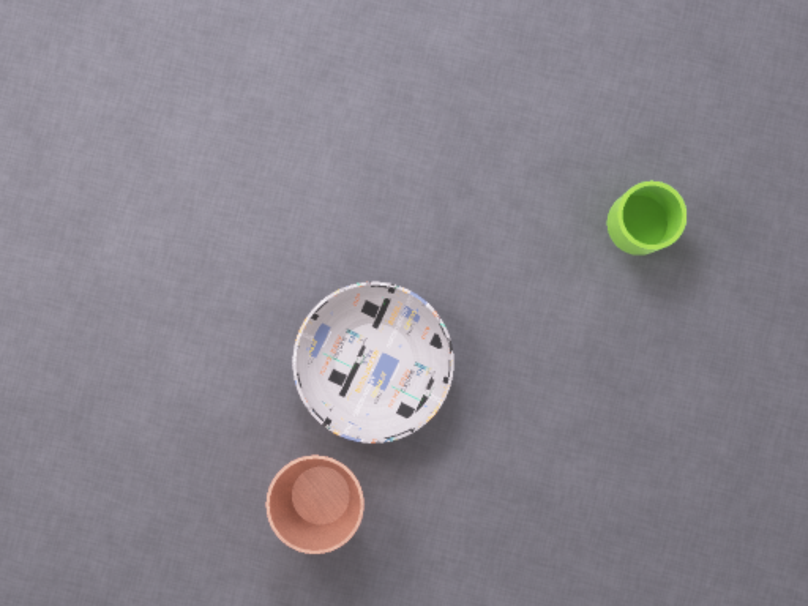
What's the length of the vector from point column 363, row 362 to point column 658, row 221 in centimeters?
32.8

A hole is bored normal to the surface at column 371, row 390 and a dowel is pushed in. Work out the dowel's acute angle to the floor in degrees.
90

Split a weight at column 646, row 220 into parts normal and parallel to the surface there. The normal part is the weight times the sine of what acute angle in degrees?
90

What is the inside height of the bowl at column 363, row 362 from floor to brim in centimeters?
4.4

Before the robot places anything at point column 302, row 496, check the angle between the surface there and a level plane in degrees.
1

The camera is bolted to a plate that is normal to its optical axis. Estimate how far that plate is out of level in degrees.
3

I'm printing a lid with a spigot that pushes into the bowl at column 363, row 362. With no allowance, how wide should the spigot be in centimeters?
14.9

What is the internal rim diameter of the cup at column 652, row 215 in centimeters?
5.7

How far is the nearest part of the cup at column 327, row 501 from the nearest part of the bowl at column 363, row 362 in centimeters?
2.5

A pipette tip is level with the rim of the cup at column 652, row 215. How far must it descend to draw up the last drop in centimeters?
5.9

